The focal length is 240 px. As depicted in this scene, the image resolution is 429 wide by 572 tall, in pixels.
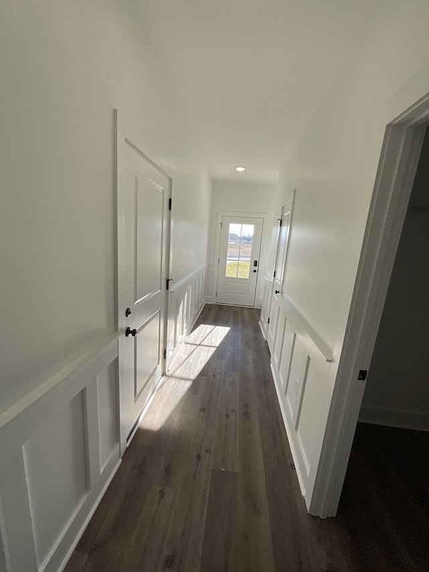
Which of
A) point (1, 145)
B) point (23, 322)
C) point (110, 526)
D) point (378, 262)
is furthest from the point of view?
point (110, 526)

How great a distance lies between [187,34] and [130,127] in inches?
24.9

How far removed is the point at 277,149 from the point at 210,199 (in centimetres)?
219

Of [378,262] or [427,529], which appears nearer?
[378,262]

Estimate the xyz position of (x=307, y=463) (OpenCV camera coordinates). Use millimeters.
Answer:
(562, 1071, 1457)

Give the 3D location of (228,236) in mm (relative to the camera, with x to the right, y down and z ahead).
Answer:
(316, -1068, 5262)

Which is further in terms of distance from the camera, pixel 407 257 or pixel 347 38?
pixel 407 257

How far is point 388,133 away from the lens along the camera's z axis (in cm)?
93

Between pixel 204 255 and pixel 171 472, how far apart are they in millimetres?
3763

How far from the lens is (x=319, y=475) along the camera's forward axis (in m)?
1.28

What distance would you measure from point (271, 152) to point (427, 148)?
2093 mm

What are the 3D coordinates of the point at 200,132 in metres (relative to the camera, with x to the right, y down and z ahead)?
(-0.15, -1.73, 2.72)

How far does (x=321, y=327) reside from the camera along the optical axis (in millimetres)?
1474

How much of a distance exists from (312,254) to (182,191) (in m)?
1.51

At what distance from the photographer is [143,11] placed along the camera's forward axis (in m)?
1.23

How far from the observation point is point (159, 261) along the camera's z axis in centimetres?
203

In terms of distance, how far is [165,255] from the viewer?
2.19 metres

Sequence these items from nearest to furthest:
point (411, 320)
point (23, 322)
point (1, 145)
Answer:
point (1, 145) < point (23, 322) < point (411, 320)

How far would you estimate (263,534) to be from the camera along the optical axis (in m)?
1.24

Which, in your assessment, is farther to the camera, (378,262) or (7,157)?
(378,262)

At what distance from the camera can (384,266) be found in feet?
3.40

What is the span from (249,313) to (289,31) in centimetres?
422

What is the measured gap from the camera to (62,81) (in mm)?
841
